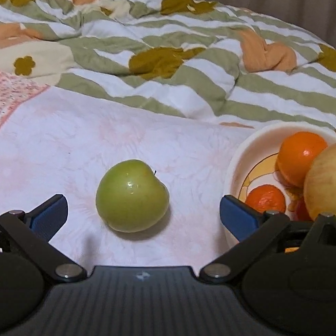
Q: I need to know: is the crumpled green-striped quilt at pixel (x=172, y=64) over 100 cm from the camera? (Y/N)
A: N.
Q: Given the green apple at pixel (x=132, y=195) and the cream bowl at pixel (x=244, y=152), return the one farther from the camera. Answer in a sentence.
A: The more distant is the cream bowl.
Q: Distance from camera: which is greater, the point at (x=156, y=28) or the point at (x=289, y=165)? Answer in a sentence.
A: My answer is the point at (x=156, y=28).
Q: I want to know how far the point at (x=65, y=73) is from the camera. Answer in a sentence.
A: The camera is 59.4 cm from the point at (x=65, y=73).
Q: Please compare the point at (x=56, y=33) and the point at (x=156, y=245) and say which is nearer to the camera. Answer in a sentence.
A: It looks like the point at (x=156, y=245) is nearer.
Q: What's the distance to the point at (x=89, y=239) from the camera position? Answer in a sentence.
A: I'd say 19.6 cm.
